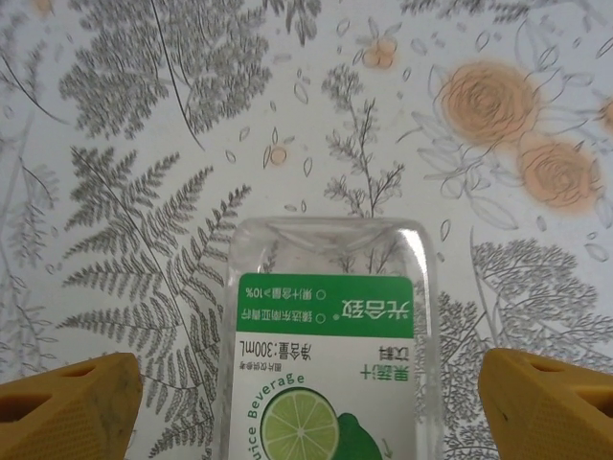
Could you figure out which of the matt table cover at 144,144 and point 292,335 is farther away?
The matt table cover at 144,144.
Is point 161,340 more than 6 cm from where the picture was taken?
Yep.
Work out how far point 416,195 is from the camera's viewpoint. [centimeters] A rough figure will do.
16 cm.
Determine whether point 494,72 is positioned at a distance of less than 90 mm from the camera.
Nope.
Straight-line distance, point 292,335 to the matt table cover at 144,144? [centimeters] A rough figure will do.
12 cm.
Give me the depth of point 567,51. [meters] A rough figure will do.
0.16 m.
